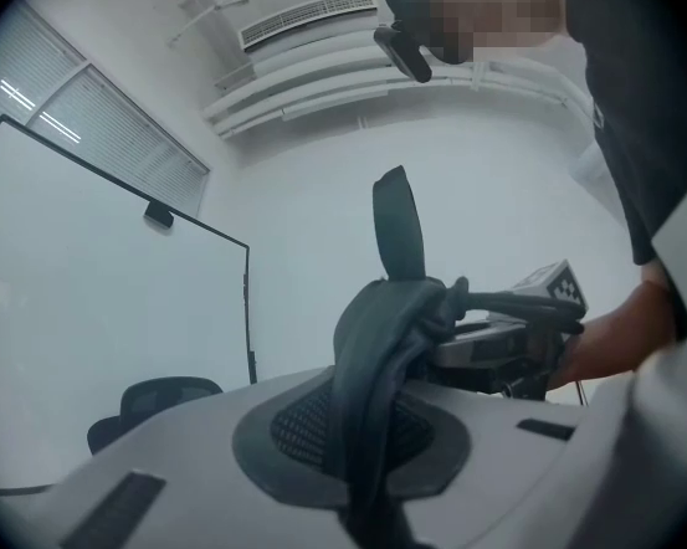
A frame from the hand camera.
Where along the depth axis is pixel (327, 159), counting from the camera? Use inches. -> 49.5 in
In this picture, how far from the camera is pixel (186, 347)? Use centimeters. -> 57.6 cm
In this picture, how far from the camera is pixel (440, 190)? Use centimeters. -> 99.8 cm
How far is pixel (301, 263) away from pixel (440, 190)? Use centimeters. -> 94.9 cm
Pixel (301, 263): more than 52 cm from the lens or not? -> yes
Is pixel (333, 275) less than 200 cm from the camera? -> yes
